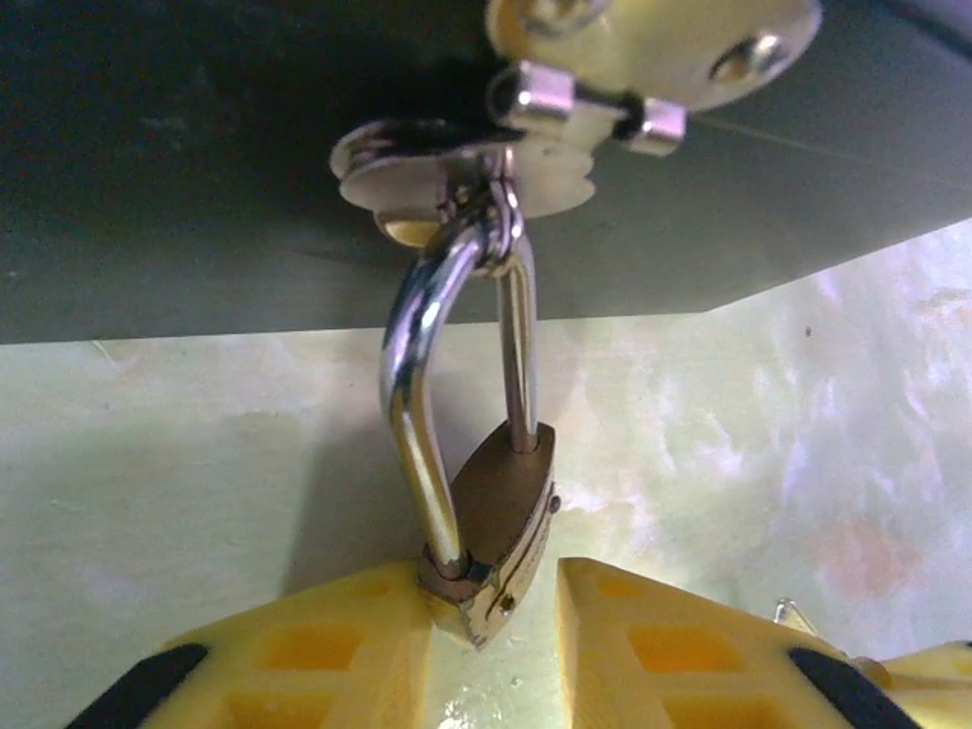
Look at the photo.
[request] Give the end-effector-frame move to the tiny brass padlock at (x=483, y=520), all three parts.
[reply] Left by 0.1 centimetres, up by 1.4 centimetres, back by 0.8 centimetres.
